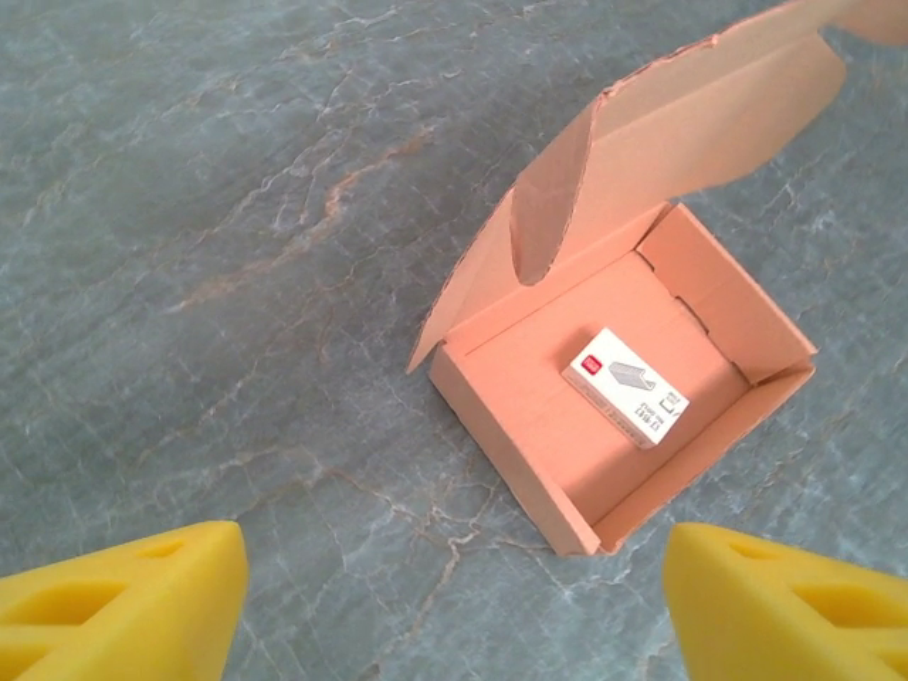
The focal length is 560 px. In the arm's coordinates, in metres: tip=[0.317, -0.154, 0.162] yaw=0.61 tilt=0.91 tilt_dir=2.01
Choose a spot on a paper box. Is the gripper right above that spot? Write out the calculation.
Paper box: pixel (582, 251)
Going straight down, the gripper lands at: (380, 580)
Offset right in the image: about 0.085 m
Offset up in the image: about 0.143 m
Image right, in the arm's axes = (cos(yaw), sin(yaw)) = (cos(0.61), sin(0.61)) = (0.820, 0.573)
Image up, in the arm's axes = (-sin(yaw), cos(yaw)) = (-0.573, 0.820)
Move = offset right * image right + offset up * image up = 0.085 * (0.820, 0.573) + 0.143 * (-0.573, 0.820) = (-0.012, 0.166) m
Goal = tip + move = (0.317, -0.154) + (-0.012, 0.166) = (0.305, 0.012) m
Distance to move = sqrt((-0.012)^2 + 0.166^2) = 0.166 m
Lined up (within 0.02 m)? 0.166 >= 0.02, so no
